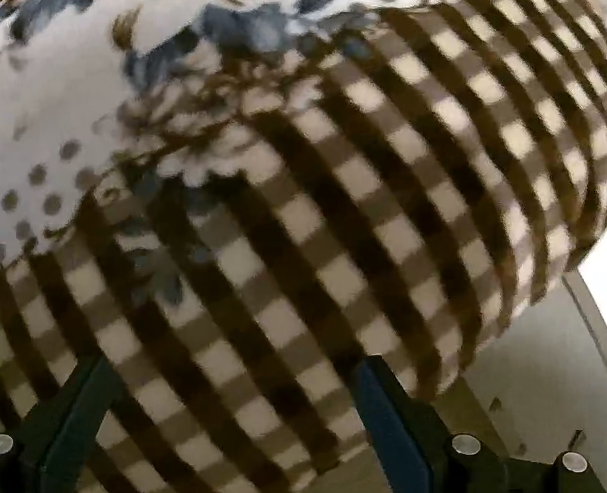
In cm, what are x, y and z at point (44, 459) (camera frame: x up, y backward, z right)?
(-4.2, -6.0, -4.8)

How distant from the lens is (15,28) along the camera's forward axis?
222 millimetres

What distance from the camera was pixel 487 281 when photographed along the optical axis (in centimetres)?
21.3

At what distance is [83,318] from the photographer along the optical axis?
0.183m

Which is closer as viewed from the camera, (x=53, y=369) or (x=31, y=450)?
(x=31, y=450)

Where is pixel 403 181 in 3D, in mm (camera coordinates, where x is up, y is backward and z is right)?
(32, -203, 51)

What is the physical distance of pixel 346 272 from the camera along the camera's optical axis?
195mm

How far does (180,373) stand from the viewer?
0.599ft

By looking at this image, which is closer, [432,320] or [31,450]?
[31,450]

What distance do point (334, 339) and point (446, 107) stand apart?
0.138 metres

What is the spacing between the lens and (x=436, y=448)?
0.257ft

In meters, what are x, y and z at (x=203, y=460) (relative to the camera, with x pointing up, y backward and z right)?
(-0.109, -0.184, -0.047)

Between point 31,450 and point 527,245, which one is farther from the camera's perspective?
point 527,245

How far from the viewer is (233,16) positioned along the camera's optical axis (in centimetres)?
21.9

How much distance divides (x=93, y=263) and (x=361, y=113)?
0.158 m

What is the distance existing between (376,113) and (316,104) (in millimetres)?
32

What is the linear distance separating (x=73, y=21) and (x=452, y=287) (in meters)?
0.291

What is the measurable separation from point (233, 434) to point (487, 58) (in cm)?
25.9

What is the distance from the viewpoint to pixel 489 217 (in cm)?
20.9

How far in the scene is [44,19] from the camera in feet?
0.726

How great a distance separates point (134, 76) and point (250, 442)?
0.690 feet
